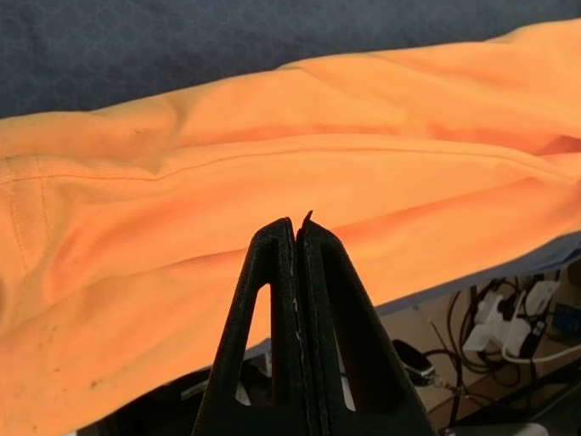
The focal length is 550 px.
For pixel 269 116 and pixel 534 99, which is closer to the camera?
pixel 269 116

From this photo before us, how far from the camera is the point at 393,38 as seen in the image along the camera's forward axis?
0.873ft

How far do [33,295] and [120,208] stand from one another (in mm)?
36

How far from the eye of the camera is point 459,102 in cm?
27.4

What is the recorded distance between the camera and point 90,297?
18.8cm

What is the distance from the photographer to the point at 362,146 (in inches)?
9.10

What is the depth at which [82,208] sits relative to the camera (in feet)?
0.502

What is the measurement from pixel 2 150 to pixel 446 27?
0.219 metres

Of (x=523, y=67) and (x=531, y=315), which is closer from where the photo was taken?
(x=523, y=67)

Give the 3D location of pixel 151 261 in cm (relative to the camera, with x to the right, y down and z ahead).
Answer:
(-4.8, 1.5, 18.5)

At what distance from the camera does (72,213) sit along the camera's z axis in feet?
0.493

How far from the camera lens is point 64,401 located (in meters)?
0.198

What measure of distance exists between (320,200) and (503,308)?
109.3 centimetres

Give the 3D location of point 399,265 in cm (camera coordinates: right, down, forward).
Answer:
(5.6, 2.5, 29.6)

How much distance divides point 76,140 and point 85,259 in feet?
0.118

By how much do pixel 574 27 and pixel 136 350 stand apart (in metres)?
0.291

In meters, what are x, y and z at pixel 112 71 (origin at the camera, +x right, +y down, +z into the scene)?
(-0.061, -0.050, 0.189)

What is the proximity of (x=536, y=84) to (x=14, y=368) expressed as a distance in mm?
286

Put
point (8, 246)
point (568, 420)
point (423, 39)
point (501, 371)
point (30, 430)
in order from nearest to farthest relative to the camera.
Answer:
point (8, 246) → point (30, 430) → point (423, 39) → point (568, 420) → point (501, 371)

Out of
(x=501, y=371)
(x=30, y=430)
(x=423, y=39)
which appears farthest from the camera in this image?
(x=501, y=371)

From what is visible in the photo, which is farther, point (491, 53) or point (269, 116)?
point (491, 53)

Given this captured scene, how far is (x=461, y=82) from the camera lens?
0.903 feet

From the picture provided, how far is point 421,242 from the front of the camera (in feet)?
0.977
